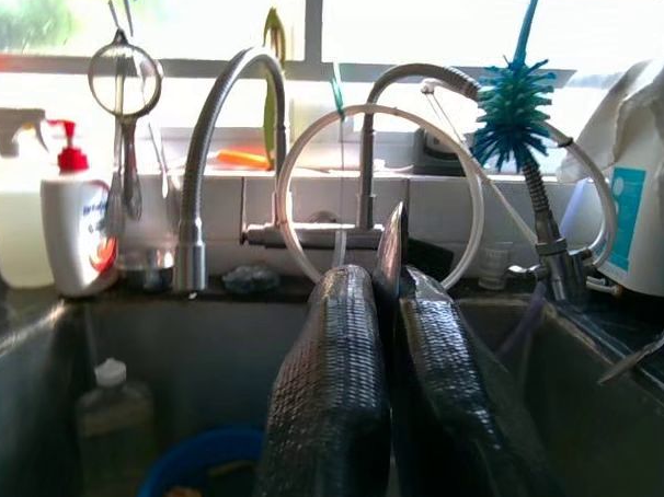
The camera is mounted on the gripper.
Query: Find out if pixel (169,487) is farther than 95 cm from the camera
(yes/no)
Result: No
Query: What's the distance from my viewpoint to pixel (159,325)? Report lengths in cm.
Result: 50.6 cm
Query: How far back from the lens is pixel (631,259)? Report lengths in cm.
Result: 43.2 cm
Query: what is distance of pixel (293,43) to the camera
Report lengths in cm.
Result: 51.2 cm
